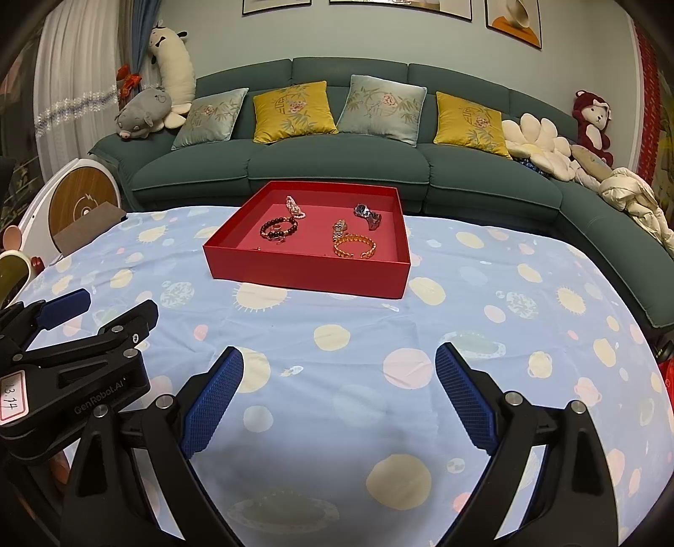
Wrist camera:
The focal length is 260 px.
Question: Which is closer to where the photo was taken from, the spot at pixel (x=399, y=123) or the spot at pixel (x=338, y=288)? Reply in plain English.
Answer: The spot at pixel (x=338, y=288) is closer to the camera.

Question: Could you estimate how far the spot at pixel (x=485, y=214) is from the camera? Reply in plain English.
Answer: Depth: 939 mm.

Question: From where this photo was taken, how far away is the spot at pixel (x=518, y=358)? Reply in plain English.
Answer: I'd say 215 mm.

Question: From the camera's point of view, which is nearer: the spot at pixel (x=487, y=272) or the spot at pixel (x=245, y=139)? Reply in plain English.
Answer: Looks like the spot at pixel (x=487, y=272).

